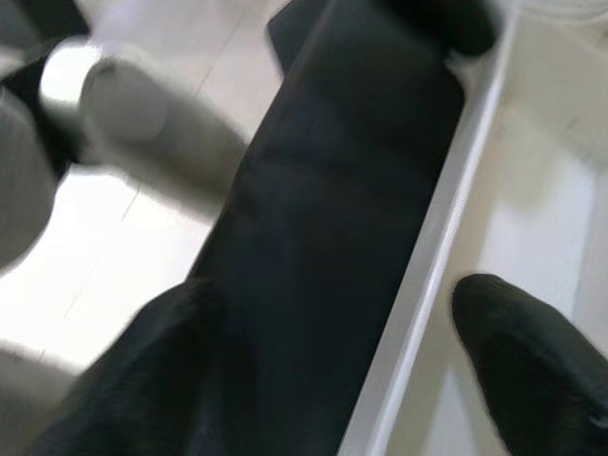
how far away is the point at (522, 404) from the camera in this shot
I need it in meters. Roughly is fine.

0.07 m

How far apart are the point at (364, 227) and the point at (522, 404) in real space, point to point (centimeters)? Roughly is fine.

7 cm

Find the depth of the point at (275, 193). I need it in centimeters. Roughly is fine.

12 cm

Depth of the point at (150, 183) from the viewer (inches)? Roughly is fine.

12 in

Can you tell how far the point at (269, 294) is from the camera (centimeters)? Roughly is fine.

11 cm

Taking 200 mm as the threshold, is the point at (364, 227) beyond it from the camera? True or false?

False

